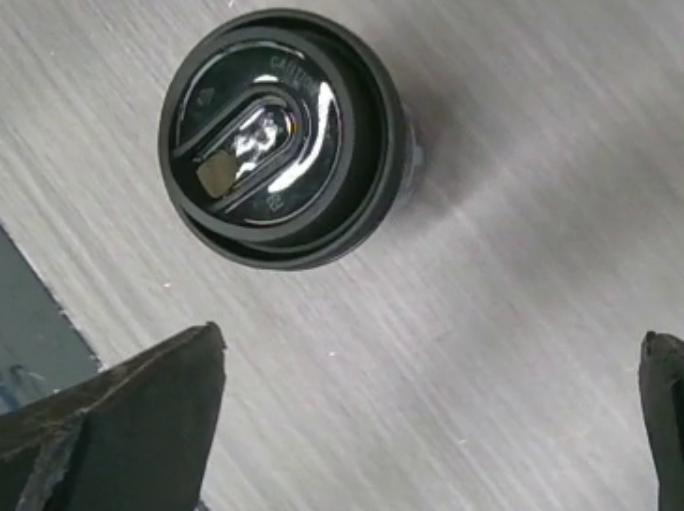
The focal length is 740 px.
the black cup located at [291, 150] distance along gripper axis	9.7 cm
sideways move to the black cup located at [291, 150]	4.6 cm left
